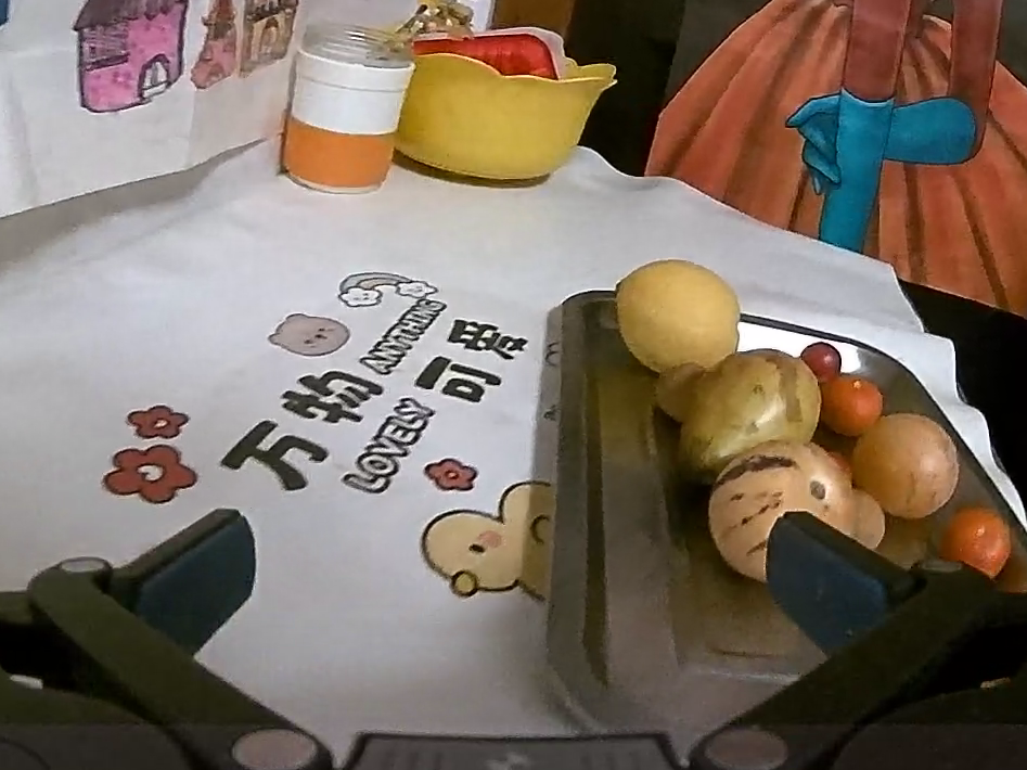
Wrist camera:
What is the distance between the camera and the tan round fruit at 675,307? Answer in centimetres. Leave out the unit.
37
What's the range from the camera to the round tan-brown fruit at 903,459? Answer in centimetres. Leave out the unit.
30
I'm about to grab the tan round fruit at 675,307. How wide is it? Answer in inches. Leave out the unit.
2
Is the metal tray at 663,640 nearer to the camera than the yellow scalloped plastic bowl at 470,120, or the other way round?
metal tray
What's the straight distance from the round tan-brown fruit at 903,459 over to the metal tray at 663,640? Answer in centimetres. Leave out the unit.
14
